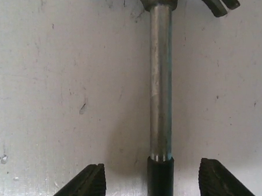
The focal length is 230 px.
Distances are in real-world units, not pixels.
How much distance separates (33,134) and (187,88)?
7.4cm

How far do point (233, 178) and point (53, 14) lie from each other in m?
0.096

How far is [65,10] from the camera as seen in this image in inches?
3.95

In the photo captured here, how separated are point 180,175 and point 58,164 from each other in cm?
5.9

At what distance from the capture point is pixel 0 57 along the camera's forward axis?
0.322 feet

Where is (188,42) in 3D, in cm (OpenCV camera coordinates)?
(2.9, -2.8, 11.0)

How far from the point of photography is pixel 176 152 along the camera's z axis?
0.370ft

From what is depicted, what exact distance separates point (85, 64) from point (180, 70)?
45 mm

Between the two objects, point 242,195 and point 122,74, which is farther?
point 122,74

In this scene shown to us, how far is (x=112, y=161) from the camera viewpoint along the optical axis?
10.8 cm

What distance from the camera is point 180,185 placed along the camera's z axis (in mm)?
114

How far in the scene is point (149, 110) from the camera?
4.30 inches

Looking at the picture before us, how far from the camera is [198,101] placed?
0.113 metres

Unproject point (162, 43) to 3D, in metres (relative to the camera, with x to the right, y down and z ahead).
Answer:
(0.014, -0.024, 0.098)

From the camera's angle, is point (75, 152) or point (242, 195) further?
point (75, 152)

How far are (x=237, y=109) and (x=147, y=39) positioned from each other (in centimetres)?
6.0

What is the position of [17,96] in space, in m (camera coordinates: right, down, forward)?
(-0.049, -0.001, 0.100)

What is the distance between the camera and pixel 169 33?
0.098 metres

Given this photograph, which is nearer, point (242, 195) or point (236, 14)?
point (242, 195)

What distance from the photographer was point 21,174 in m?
0.103
